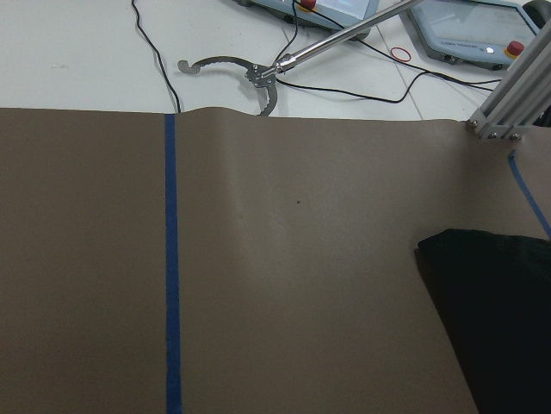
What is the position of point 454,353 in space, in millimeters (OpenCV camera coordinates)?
(149, 120, 335)

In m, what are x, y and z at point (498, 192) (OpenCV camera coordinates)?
(0.252, -0.019, 0.452)

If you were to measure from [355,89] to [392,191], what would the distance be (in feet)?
1.054

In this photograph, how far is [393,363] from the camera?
12.61 inches

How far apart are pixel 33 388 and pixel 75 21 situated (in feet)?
1.931

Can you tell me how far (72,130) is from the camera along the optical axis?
1.274ft

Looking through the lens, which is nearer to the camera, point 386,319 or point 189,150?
point 386,319

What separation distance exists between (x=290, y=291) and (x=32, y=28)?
59.1 cm

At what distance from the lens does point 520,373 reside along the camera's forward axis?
0.331 m

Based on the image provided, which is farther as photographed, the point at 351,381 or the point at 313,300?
the point at 313,300

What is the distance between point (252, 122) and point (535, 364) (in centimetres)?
35.0

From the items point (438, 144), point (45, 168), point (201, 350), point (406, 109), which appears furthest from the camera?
point (406, 109)

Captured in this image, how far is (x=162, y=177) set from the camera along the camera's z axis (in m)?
0.378

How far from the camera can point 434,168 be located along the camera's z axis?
455 mm

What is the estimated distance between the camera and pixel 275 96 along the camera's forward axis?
60.3 cm

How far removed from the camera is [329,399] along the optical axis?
0.296m

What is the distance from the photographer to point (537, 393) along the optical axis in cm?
32.6

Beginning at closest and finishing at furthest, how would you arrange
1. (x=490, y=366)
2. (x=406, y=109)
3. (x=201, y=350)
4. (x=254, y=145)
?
(x=201, y=350) → (x=490, y=366) → (x=254, y=145) → (x=406, y=109)

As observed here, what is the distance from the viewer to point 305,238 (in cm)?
37.0

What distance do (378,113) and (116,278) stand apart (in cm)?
50.2

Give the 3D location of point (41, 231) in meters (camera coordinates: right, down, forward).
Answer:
(-0.191, 0.018, 0.326)

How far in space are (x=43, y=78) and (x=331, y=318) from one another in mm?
519

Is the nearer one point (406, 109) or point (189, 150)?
point (189, 150)
